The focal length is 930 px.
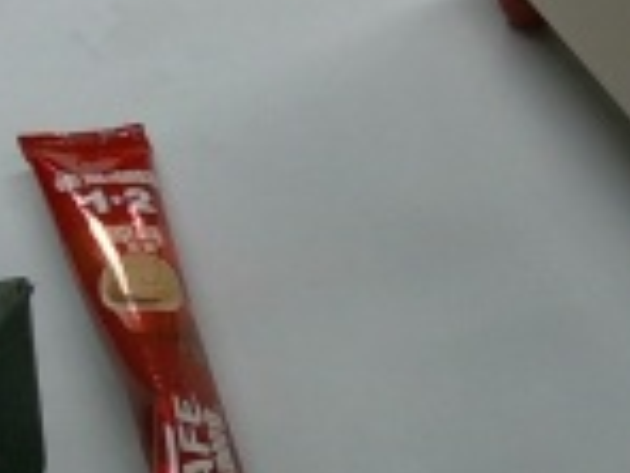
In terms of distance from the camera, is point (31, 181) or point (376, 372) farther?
point (31, 181)

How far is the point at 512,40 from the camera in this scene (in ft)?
0.736

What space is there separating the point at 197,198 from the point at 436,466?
0.242 feet

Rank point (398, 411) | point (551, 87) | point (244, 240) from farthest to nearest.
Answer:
point (551, 87) > point (244, 240) > point (398, 411)

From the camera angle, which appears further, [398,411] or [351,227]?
[351,227]

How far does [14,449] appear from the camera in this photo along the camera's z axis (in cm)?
9.2

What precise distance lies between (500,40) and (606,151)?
41 millimetres

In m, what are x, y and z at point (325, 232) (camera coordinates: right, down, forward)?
(0.002, -0.001, 0.186)

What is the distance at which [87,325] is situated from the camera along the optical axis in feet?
0.561

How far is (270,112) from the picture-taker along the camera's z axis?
0.678ft

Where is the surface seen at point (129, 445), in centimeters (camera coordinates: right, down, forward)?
(-3.2, 3.6, 15.6)

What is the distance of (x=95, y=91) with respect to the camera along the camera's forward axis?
21.0 cm

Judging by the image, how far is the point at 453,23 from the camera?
228 millimetres

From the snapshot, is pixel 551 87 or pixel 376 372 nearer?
pixel 376 372

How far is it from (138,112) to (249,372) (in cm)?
7.1

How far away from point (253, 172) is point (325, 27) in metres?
0.050

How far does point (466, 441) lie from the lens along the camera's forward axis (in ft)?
0.519

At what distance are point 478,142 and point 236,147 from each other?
53mm

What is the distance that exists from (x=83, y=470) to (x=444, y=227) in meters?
0.084

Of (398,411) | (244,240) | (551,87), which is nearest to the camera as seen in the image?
(398,411)

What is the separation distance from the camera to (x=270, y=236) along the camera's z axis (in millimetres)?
185

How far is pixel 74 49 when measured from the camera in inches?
8.60

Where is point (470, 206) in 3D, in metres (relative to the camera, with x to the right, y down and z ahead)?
(0.032, -0.006, 0.191)
